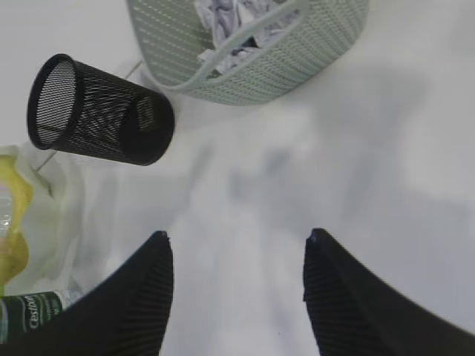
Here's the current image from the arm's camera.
To get the tool pointing straight at the basket at <297, 52>, which way do I go and by how much? No need to be exact.

4 cm to the right, then 4 cm up

What advance is still needed to bring the fingertips level with the basket at <297, 52>? No need to be exact.

13 cm

